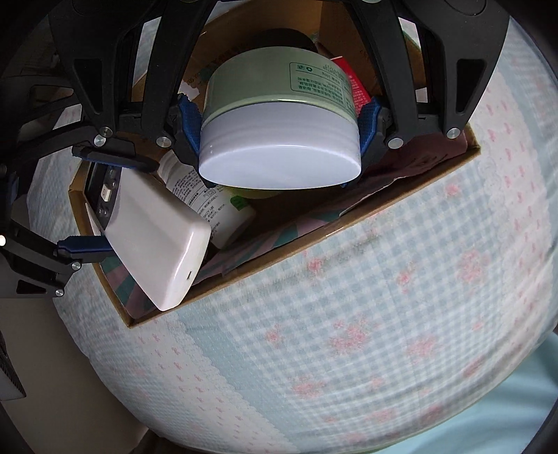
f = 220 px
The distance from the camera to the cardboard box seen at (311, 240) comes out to 10.9 cm.
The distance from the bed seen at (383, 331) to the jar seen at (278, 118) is 24.5 cm.
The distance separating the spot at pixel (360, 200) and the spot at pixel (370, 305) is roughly 14.5 cm.
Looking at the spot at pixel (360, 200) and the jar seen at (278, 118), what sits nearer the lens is the jar seen at (278, 118).
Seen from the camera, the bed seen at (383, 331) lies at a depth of 21.4 cm.
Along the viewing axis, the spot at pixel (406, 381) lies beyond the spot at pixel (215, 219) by 5.1 cm.
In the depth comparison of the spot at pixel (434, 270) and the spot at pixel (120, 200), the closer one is the spot at pixel (120, 200).
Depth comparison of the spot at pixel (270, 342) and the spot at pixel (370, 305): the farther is the spot at pixel (270, 342).
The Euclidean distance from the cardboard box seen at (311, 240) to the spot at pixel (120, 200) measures 12.0 cm.
